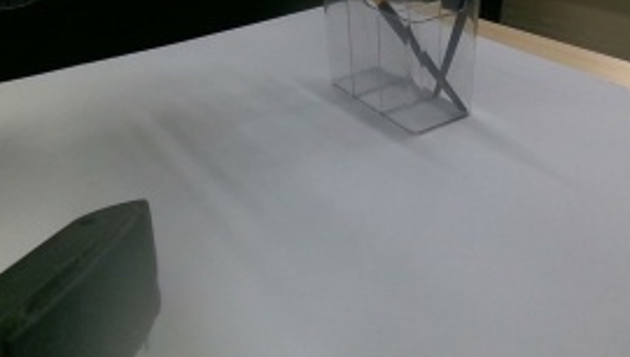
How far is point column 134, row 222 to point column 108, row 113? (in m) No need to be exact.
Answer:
0.42 metres
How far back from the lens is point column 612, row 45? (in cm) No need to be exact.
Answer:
140 centimetres
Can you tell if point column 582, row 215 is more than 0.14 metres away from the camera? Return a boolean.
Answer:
True
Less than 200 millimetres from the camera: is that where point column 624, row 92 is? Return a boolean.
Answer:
False
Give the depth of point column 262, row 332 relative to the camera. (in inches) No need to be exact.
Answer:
9 inches
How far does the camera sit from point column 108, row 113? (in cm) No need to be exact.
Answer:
46 centimetres
